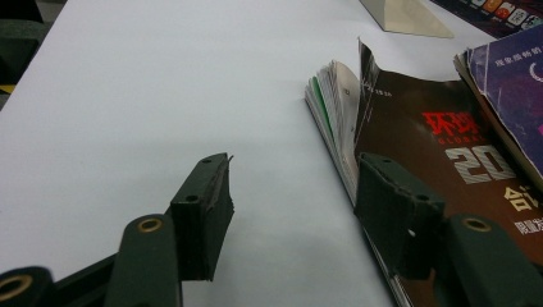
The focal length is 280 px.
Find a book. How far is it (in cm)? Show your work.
Location: (418, 123)
Endpoints: (309, 107), (532, 183)
Size in pixels = √((532 - 309)² + (183 - 107)²) = 236 px
True size ≈ 13.2 cm
Depth = focal length × true size / size in pixels = 280 × 13.2 / 236 = 15.7 cm
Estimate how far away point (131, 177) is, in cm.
12.3
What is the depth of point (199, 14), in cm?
22.6
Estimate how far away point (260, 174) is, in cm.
13.6
